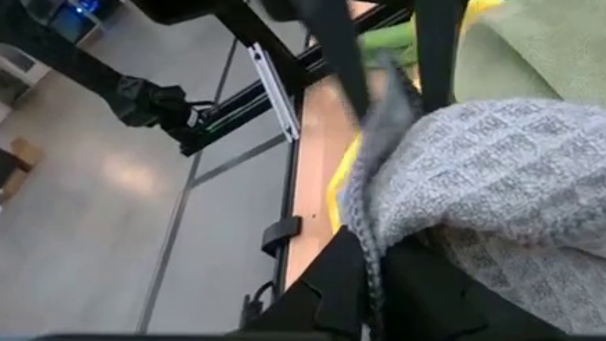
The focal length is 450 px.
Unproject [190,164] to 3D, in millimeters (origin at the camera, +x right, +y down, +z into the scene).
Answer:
(-710, -40, 2891)

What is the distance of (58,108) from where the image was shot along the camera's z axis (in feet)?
17.910

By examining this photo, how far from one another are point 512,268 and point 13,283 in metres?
4.471

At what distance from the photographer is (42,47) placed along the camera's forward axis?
65.3 centimetres

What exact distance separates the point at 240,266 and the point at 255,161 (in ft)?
2.049

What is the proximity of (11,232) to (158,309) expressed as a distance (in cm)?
335.0

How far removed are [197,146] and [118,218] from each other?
2557mm

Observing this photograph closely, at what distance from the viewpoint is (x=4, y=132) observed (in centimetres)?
573.5

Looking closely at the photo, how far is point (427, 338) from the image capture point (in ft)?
0.221

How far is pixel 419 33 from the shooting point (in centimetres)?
11.7

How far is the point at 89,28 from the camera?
223.40 inches

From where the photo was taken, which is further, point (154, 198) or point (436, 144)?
point (154, 198)

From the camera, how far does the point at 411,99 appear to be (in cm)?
11.7

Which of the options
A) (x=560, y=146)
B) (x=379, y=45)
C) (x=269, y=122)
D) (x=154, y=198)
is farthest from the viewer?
(x=154, y=198)

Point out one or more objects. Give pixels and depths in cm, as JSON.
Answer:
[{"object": "towel", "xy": [544, 176], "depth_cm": 8.9}]

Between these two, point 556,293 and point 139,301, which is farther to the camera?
point 139,301

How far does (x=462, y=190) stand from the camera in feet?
0.294

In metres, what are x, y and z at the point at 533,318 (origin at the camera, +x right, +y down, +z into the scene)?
(0.032, 0.021, 0.061)
